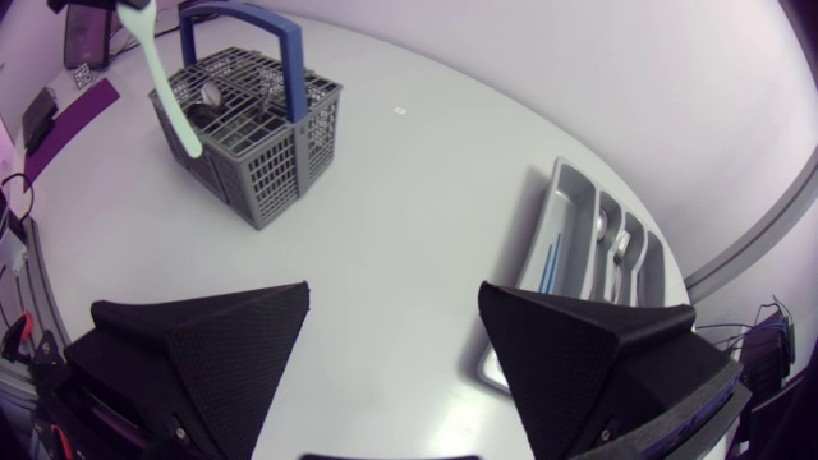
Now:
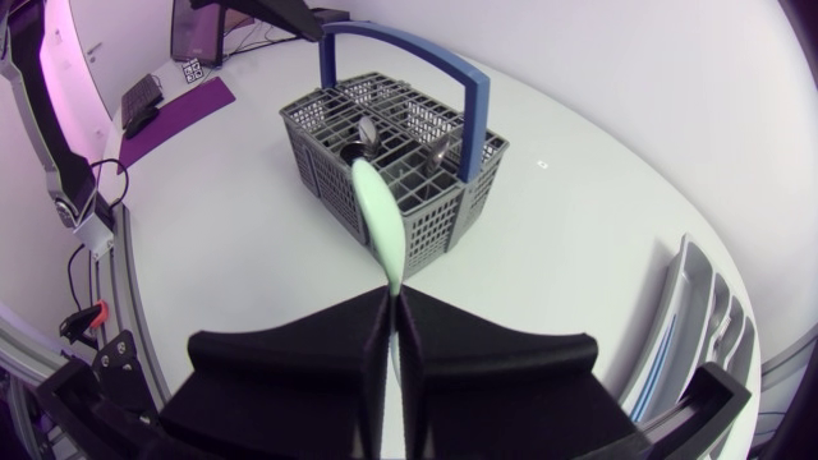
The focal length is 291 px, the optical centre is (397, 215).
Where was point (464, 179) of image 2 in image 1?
[292, 119]
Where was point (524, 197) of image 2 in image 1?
[379, 141]
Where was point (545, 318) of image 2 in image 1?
[406, 246]
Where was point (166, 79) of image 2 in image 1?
[60, 89]
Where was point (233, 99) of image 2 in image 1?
[117, 96]
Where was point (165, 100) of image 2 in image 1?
[59, 110]
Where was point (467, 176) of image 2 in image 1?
[293, 117]
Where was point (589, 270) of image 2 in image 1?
[451, 198]
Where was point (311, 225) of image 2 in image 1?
[183, 195]
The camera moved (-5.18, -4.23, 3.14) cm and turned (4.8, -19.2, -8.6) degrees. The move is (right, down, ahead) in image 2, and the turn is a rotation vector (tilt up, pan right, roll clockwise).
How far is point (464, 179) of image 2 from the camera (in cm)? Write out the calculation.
In image 1: (292, 119)
Lens distortion: too large to triangulate
Depth ≈ 23.0 cm
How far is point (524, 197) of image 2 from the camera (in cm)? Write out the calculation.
In image 1: (379, 141)
Lens distortion: too large to triangulate
Depth ≈ 38.7 cm
